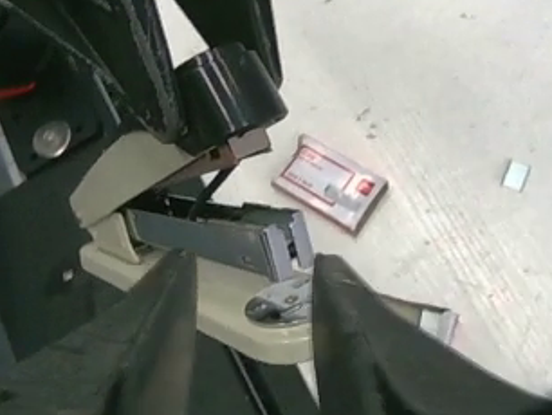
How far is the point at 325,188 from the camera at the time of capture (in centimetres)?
45.9

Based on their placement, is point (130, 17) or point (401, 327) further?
point (130, 17)

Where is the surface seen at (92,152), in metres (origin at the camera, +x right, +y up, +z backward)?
(-0.134, 0.040, -0.517)

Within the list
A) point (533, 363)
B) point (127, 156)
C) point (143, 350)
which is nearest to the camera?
point (143, 350)

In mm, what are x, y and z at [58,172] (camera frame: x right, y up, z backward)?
(-159, 26, -518)

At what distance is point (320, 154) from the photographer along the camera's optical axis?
0.468 metres

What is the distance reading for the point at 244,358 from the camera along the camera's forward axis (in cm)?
45.4

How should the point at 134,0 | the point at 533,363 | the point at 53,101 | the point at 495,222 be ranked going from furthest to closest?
the point at 53,101
the point at 495,222
the point at 533,363
the point at 134,0

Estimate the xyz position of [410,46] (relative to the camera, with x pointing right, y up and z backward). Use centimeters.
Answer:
(9.3, 11.2, -48.9)

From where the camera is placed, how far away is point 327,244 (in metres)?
0.460

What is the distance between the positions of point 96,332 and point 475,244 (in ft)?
1.214

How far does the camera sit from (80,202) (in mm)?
288

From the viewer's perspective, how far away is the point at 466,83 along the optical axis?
1.544ft

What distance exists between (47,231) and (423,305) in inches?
10.47

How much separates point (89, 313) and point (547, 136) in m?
0.320

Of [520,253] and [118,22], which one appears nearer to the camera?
[118,22]

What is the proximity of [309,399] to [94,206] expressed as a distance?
0.215m

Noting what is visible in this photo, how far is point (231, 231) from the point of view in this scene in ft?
0.684

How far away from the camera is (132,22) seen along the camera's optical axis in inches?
7.02

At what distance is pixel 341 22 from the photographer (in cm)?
50.8

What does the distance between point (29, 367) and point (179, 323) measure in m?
0.035

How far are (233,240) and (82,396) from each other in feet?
0.447

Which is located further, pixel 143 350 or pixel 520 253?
pixel 520 253
